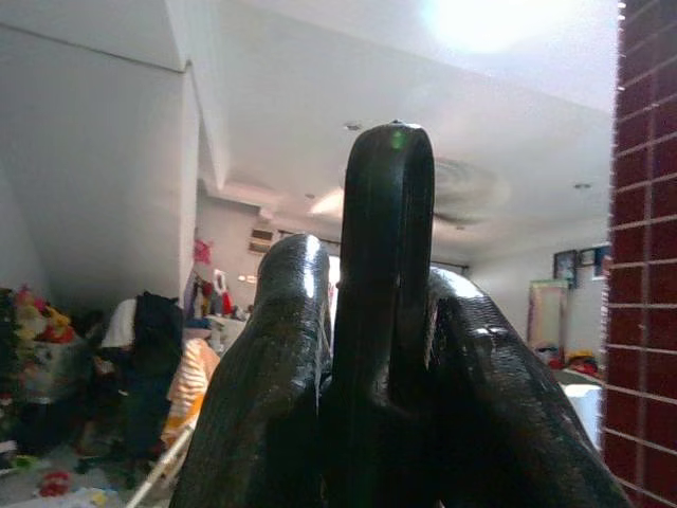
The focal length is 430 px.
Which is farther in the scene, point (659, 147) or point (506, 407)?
point (659, 147)

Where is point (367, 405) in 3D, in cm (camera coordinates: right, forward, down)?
(0.4, 6.5, 2.3)

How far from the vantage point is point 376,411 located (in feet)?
0.213

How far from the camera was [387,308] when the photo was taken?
2.69 inches

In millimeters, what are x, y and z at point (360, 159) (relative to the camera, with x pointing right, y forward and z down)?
(4, 76, -16)

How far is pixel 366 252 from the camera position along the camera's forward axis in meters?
0.071

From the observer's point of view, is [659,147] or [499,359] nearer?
[499,359]

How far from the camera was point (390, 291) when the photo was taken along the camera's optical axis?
6.9 centimetres

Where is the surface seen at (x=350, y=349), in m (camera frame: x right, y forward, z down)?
(0.002, 0.069, 0.016)

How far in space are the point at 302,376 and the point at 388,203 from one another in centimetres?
3.2

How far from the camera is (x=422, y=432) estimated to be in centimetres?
6.5

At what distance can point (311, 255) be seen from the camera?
8.5 centimetres

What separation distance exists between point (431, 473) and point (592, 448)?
23 millimetres

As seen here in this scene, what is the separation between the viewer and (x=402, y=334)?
0.068m

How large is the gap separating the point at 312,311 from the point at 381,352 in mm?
13

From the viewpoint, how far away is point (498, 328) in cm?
6.3

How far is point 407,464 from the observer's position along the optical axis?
6.4cm

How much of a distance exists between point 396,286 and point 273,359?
23 millimetres
